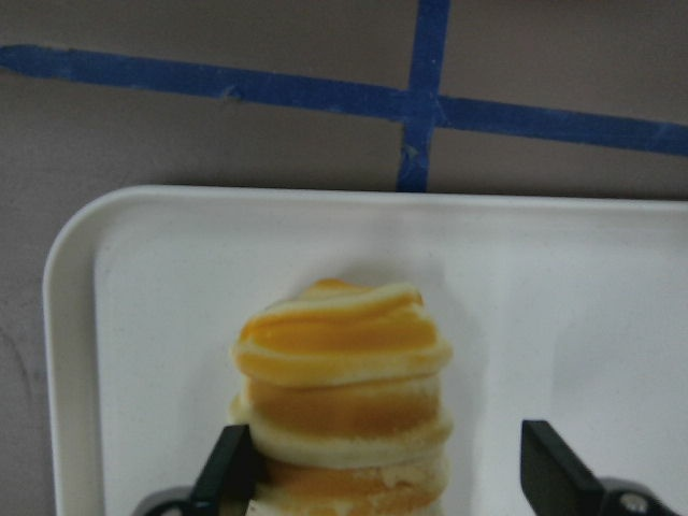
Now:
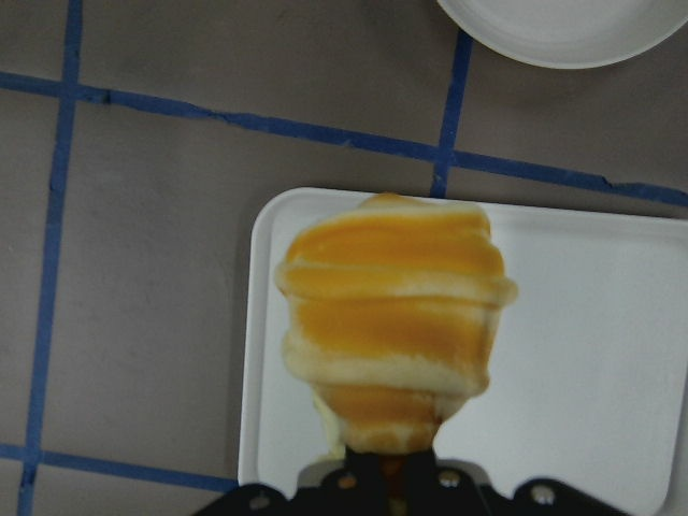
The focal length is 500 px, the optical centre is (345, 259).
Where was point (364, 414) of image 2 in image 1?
moved
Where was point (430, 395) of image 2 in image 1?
moved
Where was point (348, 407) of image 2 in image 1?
moved
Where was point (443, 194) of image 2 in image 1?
[422, 183]
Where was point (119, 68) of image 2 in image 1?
out of view
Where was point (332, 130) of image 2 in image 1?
[198, 69]
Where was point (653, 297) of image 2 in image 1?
out of view
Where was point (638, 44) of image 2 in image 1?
out of view
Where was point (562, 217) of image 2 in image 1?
[654, 215]
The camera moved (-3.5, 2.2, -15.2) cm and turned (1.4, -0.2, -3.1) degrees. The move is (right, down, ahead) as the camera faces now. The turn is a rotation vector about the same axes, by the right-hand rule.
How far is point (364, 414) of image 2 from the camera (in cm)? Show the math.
Same point in image 1: it moved, so can't triangulate
Estimated depth ~ 11.9 cm
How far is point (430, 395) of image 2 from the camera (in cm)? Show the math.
Same point in image 1: it moved, so can't triangulate
Estimated depth ~ 12.0 cm
